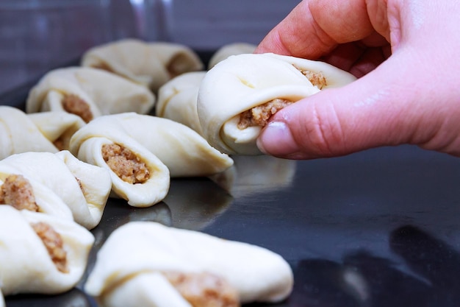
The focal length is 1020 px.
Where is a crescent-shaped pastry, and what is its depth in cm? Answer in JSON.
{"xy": [159, 142], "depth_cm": 42.0}
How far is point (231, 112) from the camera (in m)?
0.35
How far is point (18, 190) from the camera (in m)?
0.34
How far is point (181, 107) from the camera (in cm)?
47.1
